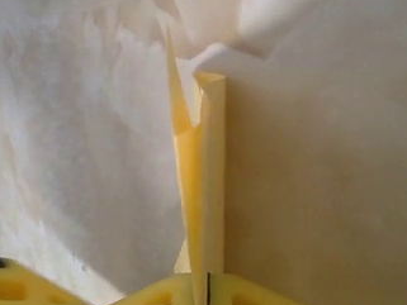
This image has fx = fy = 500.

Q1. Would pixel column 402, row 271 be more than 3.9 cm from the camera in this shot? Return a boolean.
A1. True

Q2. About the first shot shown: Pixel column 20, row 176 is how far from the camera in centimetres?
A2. Around 24.9 cm.

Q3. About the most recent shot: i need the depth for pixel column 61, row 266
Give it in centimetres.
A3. I'd estimate 22.6 cm.

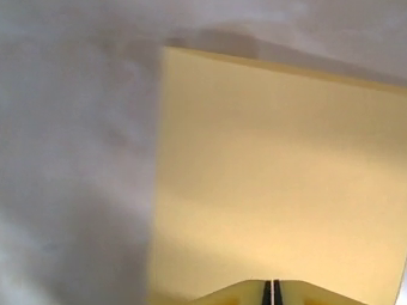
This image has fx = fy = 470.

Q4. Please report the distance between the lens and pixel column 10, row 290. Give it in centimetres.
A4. Around 26.4 cm.

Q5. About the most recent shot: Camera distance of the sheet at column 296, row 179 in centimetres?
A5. Somewhere near 15.4 cm.

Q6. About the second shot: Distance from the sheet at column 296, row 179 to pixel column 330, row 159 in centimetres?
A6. roughly 1.4 cm

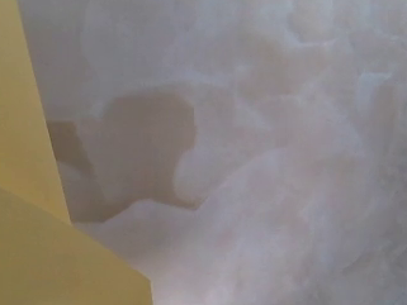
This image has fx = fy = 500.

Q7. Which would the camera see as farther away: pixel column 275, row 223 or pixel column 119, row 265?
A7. Pixel column 275, row 223, it's more distant.

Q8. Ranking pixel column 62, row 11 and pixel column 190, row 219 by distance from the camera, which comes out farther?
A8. I'd go with pixel column 190, row 219.

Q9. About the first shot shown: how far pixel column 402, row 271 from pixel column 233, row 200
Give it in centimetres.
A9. 4.4 cm or so.

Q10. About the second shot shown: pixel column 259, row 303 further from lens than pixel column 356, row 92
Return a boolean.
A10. False

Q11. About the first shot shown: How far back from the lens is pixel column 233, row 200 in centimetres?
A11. It's roughly 12.3 cm from the lens.

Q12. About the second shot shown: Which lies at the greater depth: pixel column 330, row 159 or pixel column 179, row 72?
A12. Pixel column 179, row 72 is the more distant one.

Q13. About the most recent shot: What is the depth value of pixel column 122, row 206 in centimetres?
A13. 10.3 cm, roughly.

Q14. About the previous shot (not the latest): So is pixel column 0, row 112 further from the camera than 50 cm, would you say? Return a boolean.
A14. False

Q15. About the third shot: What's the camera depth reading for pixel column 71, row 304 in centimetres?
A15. Its depth is about 9.3 cm.

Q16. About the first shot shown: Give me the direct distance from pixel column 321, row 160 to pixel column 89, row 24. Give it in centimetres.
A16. 10.1 cm

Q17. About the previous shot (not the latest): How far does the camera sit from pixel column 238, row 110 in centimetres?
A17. Maybe 16.4 cm.

